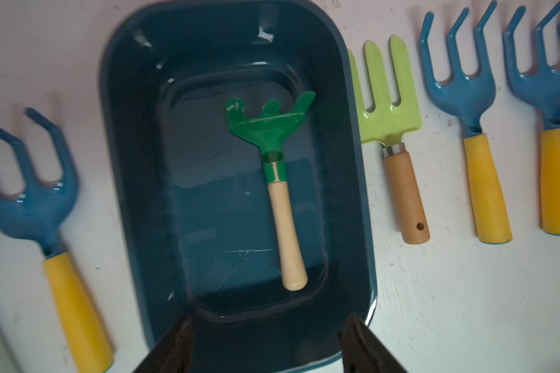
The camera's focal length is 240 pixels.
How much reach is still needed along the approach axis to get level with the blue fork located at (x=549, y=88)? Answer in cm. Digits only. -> 20.3
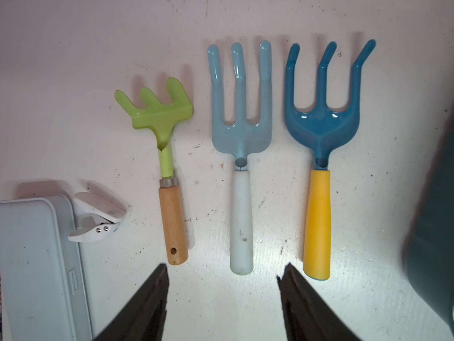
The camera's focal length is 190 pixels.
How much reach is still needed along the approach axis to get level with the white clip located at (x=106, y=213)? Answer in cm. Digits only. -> 10.6
